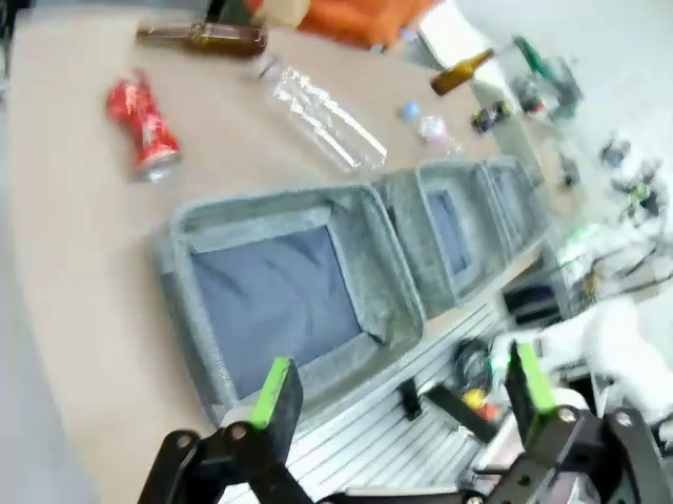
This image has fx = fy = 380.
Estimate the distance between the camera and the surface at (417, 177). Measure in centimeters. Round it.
51 centimeters
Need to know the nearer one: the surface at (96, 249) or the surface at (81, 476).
the surface at (81, 476)
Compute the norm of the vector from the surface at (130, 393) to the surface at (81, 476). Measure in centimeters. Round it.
10 centimeters
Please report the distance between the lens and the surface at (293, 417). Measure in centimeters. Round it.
12 centimeters
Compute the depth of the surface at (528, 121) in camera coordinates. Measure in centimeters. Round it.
185 centimeters
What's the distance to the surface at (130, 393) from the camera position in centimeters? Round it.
30 centimeters
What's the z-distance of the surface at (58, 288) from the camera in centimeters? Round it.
29 centimeters
